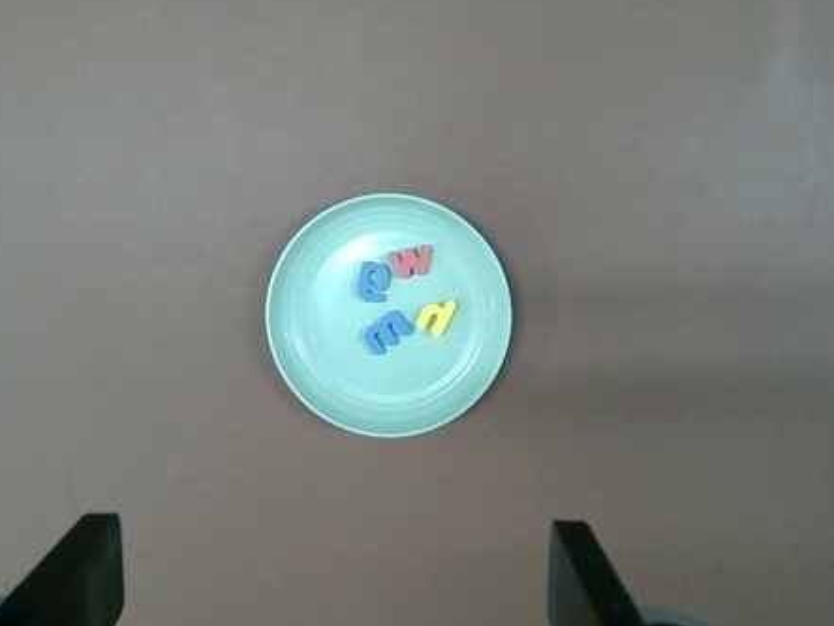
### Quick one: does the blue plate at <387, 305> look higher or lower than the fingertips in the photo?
higher

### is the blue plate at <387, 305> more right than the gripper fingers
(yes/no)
yes

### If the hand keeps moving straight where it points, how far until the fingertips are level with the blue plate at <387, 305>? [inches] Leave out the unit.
17.7

